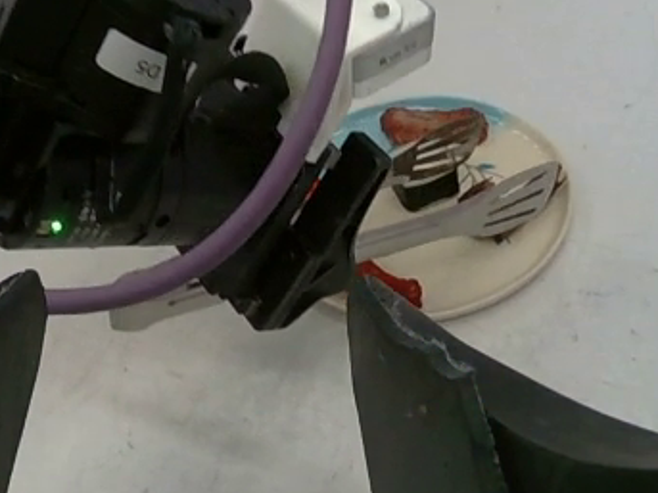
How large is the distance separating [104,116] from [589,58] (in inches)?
19.15

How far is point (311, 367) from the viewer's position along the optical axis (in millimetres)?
477

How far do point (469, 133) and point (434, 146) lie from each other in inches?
1.65

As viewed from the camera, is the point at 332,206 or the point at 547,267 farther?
the point at 547,267

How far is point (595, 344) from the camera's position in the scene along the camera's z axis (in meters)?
0.456

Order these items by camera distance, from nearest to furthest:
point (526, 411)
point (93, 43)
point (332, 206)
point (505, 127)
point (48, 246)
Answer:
point (526, 411), point (93, 43), point (48, 246), point (332, 206), point (505, 127)

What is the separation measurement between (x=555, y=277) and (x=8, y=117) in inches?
14.24

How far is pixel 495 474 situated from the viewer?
0.244 feet

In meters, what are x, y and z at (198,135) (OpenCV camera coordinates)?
(-0.050, -0.043, 0.285)

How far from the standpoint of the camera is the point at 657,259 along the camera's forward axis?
1.595ft

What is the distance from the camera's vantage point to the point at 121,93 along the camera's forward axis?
0.228 meters

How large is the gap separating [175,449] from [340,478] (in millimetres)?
103

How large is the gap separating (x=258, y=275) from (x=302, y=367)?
156mm

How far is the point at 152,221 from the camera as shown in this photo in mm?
276

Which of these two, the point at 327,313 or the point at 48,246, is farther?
the point at 327,313

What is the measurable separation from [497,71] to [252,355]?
31.4cm

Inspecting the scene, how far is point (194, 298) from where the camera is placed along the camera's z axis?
37.8cm

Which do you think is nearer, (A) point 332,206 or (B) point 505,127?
(A) point 332,206

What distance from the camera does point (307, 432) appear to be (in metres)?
0.450

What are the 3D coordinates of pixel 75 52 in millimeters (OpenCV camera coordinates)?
(-77, -59, 219)

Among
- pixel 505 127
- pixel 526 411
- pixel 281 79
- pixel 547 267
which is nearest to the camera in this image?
pixel 526 411

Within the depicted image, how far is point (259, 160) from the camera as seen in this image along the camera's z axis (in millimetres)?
310

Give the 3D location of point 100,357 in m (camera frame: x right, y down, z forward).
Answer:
(-0.158, 0.077, 0.509)
